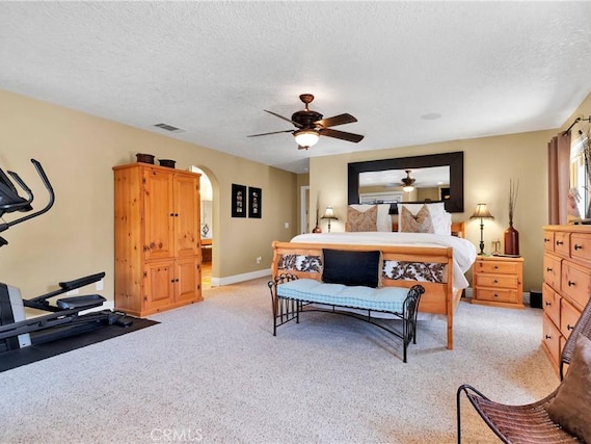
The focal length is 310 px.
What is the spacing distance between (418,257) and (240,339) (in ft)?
6.31

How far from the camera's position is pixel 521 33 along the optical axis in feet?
7.14

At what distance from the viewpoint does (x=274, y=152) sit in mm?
5883

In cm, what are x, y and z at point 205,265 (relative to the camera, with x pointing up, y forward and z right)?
(-117, 847, -241)

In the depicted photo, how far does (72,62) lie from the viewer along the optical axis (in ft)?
9.05

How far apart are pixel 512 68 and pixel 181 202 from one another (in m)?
4.17

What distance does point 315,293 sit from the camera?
2.91 meters

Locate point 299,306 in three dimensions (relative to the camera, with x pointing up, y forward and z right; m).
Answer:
(-1.02, 3.77, 0.06)

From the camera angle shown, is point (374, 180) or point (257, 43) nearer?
point (257, 43)

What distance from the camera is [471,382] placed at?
7.18 feet

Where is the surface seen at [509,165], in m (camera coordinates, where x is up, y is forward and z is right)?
(0.87, 4.66, 3.31)

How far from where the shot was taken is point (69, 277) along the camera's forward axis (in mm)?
3833

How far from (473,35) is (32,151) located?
4399 mm

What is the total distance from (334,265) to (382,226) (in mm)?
2174

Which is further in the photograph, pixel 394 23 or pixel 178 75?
pixel 178 75

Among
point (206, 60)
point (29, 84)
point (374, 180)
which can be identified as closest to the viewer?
point (206, 60)

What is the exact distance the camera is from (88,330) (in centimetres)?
346

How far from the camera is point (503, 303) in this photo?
4258 mm

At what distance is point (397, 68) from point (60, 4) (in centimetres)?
248

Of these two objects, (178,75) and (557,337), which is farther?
(178,75)

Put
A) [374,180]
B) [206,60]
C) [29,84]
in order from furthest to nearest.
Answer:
1. [374,180]
2. [29,84]
3. [206,60]

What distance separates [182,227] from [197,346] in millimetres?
2088

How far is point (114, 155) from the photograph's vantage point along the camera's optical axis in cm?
429
